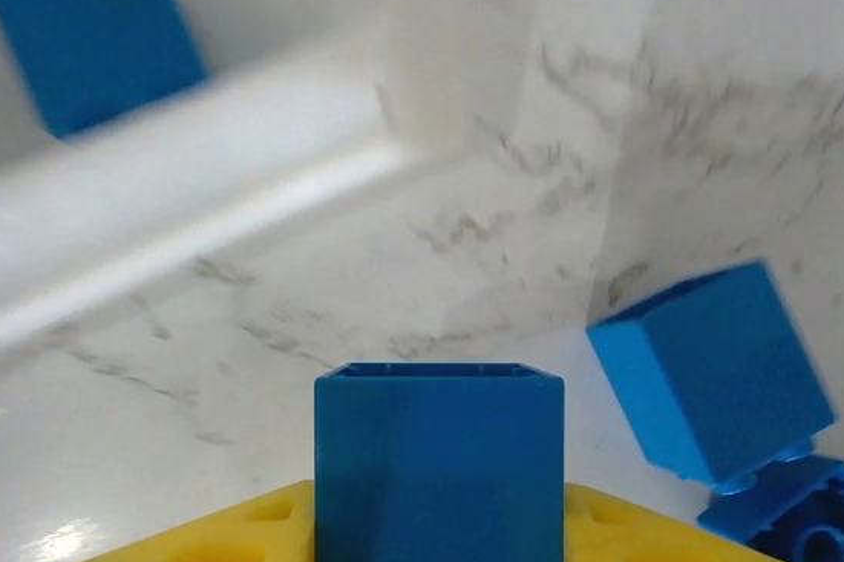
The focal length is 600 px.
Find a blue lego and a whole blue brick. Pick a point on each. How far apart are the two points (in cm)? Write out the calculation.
Blue lego: at (97, 37), depth: about 11.2 cm
Whole blue brick: at (714, 379), depth: about 12.3 cm
Gap across the image: about 13.8 cm
Depth gap = 12.3 - 11.2 = 1.1 cm
Straight-line distance = sqrt(gap across the image^2 + depth gap^2) = sqrt(13.8^2 + 1.1^2) = 13.8 cm
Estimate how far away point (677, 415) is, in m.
0.124
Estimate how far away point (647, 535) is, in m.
0.074
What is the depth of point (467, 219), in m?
0.152
